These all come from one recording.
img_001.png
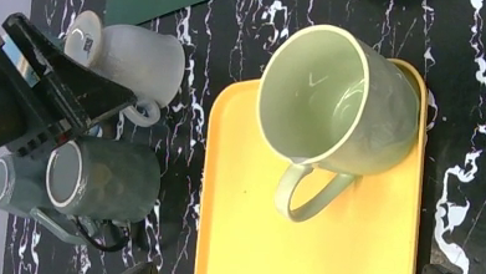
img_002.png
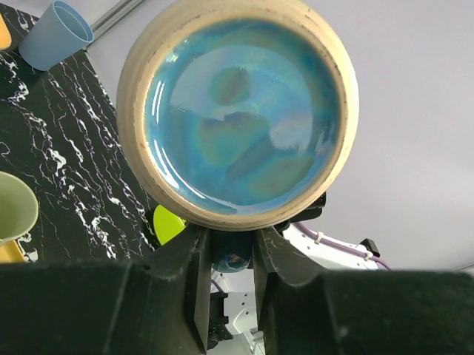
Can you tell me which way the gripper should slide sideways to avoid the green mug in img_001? Left.
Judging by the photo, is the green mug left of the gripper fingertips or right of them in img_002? Left.
